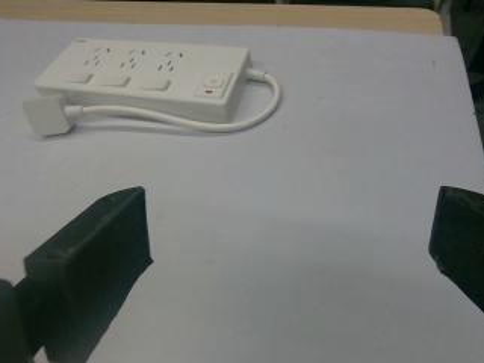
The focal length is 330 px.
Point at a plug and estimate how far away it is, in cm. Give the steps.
Location: (50, 123)
Edges: (42, 97), (54, 133)
Size in pixels = √((54 − 42)² + (133 − 97)²) = 38 px
True size ≈ 3.4 cm
Distance from the camera = focal length × true size / size in pixels = 330 × 3.4 / 38 = 29.5 cm
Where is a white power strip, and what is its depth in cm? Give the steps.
Location: (174, 83)
Edges: (36, 88), (275, 82)
Size in pixels = √((275 − 36)² + (88 − 82)²) = 239 px
True size ≈ 24.6 cm
Distance from the camera = focal length × true size / size in pixels = 330 × 24.6 / 239 = 34.0 cm
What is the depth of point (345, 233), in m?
0.235
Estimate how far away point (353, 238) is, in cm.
23.2
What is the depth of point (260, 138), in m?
0.294
